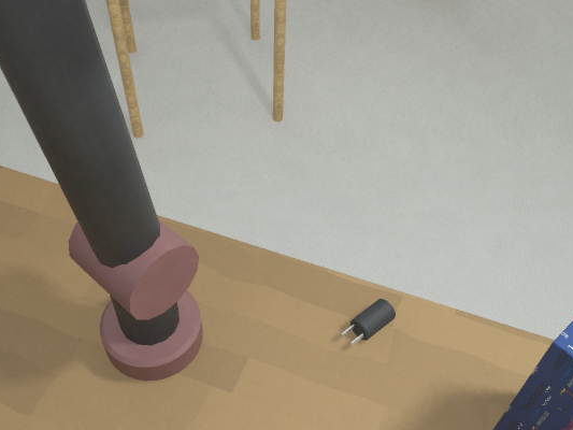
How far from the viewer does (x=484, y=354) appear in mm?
644

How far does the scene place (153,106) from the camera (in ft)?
6.000

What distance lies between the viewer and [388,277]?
147.6cm

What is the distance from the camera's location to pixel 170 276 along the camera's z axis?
524mm

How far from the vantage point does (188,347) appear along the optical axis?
60.3cm

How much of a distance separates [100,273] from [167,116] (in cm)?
134.2

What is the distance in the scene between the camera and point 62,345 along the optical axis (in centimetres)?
63.5

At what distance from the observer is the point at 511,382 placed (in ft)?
2.053

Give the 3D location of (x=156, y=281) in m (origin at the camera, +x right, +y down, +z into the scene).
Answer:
(-0.102, 0.052, 0.512)

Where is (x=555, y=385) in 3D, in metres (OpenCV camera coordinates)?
(0.194, 0.123, 0.483)

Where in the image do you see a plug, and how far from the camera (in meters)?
(371, 320), 0.636 meters

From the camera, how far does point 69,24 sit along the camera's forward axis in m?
0.335
